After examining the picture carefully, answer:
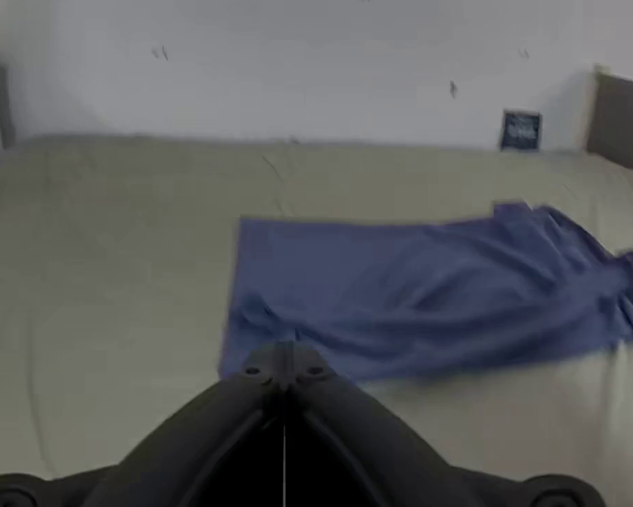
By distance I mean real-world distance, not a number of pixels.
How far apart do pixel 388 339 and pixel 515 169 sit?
73.1cm

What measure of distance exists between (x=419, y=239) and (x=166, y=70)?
3.238 feet

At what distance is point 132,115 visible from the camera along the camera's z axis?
3.841 feet

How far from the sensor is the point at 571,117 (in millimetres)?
1282

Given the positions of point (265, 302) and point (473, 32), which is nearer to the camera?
point (265, 302)

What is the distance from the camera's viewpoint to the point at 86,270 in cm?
47.6

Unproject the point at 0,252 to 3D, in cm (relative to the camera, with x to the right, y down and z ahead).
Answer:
(-47.9, 2.3, 47.5)

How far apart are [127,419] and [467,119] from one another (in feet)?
4.376

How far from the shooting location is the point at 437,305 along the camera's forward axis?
47.4 centimetres

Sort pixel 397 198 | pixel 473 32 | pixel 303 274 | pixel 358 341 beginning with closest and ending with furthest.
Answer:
1. pixel 358 341
2. pixel 303 274
3. pixel 397 198
4. pixel 473 32

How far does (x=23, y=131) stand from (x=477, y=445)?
1.630m

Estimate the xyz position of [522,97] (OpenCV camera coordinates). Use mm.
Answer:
(766, -530, 1236)

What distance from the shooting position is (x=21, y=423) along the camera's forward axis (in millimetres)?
277

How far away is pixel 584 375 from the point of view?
1.223 feet

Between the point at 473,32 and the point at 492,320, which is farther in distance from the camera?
the point at 473,32

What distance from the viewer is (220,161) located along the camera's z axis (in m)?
0.880

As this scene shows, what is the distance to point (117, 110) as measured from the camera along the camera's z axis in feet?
3.793

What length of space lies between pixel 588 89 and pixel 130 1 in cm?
170.0

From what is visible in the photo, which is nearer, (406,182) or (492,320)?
(492,320)

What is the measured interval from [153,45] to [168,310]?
1017 mm

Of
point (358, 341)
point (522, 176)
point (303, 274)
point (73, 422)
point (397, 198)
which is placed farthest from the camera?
point (522, 176)

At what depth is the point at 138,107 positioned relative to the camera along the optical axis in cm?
115.8

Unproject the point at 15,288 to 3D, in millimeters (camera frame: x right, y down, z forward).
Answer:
(-392, 65, 421)
